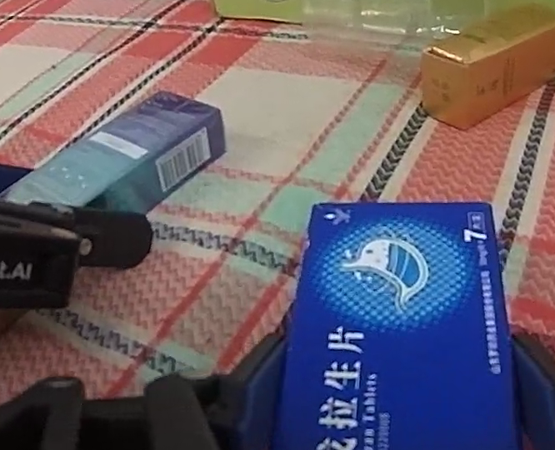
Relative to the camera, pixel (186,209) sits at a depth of 230 millimeters.
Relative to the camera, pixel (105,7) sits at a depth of 432 millimeters.
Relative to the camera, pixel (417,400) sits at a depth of 120 millimeters.
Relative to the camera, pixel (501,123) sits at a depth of 246 millimeters.
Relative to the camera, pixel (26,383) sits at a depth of 175 millimeters.
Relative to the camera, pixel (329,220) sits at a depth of 169 millimeters.
